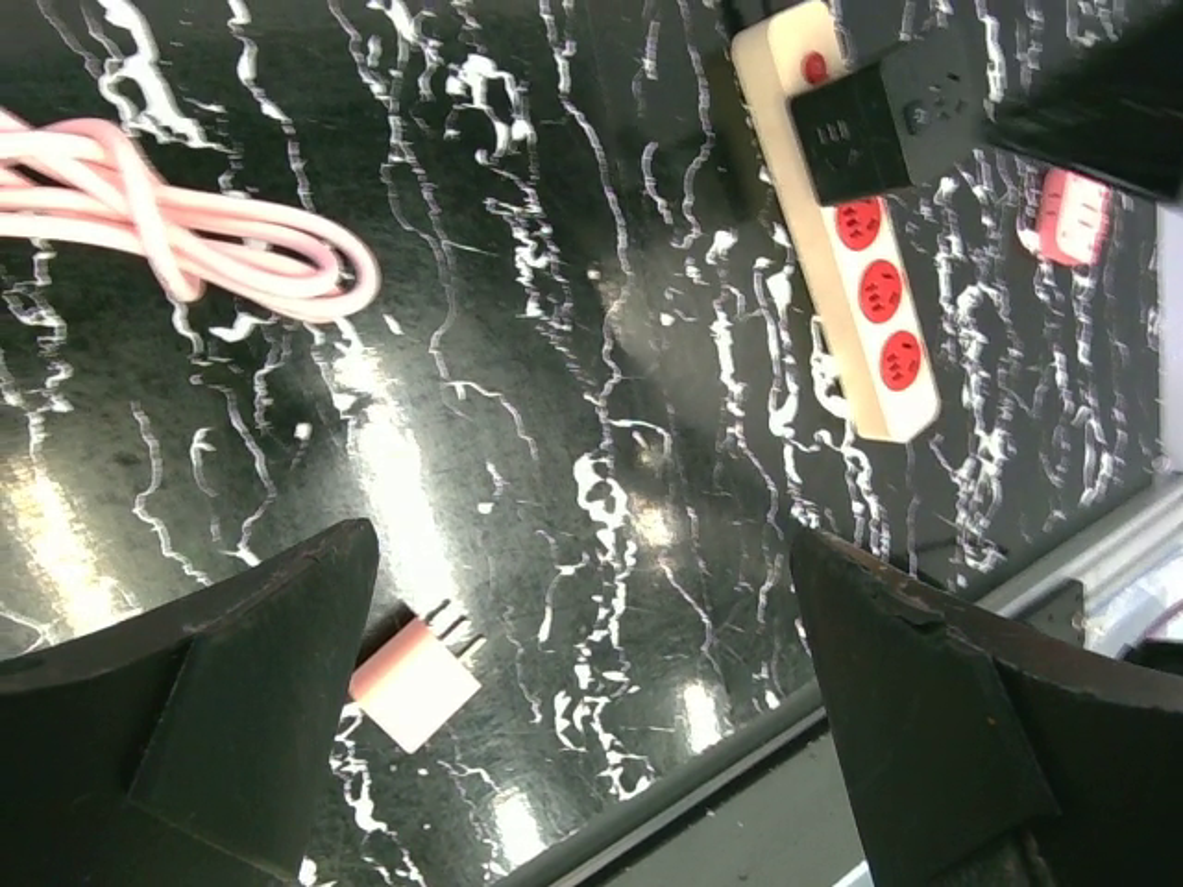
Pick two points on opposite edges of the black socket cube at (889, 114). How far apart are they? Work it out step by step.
Physical size ≈ 5.7 cm
Edge pixels: (868, 63), (919, 182)
Size in pixels = √((919 − 868)² + (182 − 63)²) = 129 px
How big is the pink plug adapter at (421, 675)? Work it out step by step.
Physical size ≈ 4.2 cm
Edge pixels: (376, 721), (448, 649)
Size in pixels = √((448 − 376)² + (721 − 649)²) = 102 px
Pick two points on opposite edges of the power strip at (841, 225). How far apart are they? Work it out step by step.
Physical size ≈ 5.4 cm
Edge pixels: (794, 240), (887, 211)
Size in pixels = √((887 − 794)² + (240 − 211)²) = 97 px
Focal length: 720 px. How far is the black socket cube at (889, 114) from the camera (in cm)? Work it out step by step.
Depth = focal length × physical size ÷ size in pixels = 720 × 5.7 ÷ 129 = 31.8 cm
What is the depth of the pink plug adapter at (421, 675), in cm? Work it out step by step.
Depth = focal length × physical size ÷ size in pixels = 720 × 4.2 ÷ 102 = 29.6 cm
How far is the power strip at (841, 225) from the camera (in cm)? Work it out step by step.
Depth = focal length × physical size ÷ size in pixels = 720 × 5.4 ÷ 97 = 40.1 cm
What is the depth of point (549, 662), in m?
0.375
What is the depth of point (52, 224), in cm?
22.8
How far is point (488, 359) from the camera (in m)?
0.336
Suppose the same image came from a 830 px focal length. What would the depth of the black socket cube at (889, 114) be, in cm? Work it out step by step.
Depth = focal length × physical size ÷ size in pixels = 830 × 5.7 ÷ 129 = 36.7 cm
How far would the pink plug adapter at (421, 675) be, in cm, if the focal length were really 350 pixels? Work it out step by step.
Depth = focal length × physical size ÷ size in pixels = 350 × 4.2 ÷ 102 = 14.4 cm
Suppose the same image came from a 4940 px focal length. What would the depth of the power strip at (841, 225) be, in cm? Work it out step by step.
Depth = focal length × physical size ÷ size in pixels = 4940 × 5.4 ÷ 97 = 275.0 cm
